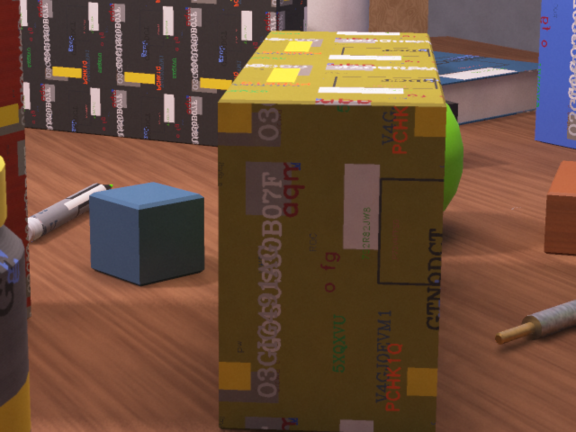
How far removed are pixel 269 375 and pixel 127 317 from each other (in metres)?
0.119

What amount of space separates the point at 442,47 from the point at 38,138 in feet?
1.803

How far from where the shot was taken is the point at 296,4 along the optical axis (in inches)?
31.73

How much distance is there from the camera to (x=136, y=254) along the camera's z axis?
53.8cm

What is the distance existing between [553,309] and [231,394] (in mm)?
140

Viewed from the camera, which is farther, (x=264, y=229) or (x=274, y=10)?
(x=274, y=10)

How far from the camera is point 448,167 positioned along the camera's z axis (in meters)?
0.590

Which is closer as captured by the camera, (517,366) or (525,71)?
(517,366)

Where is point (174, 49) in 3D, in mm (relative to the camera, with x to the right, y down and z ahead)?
(-65, -95, 816)

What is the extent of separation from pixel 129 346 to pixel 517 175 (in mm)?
329

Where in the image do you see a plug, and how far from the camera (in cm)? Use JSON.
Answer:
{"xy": [542, 323], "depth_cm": 48.0}

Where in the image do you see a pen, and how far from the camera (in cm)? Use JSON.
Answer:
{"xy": [62, 211], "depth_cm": 62.8}

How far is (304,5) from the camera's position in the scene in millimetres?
816

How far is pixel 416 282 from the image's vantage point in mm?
389

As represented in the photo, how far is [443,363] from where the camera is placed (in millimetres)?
460

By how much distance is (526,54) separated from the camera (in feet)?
4.102

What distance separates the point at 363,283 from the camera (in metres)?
0.390

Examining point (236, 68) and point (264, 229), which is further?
point (236, 68)

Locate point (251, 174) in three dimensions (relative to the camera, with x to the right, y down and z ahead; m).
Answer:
(-0.010, -0.011, 0.386)
